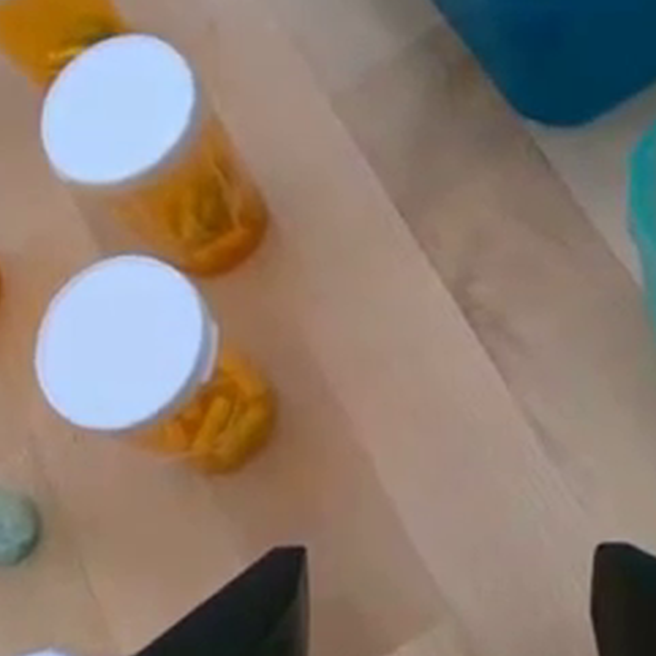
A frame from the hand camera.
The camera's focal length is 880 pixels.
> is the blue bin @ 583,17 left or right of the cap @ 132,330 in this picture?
Right.
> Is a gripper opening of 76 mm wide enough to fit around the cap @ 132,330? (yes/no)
Yes.
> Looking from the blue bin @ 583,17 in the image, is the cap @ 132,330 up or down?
Down.
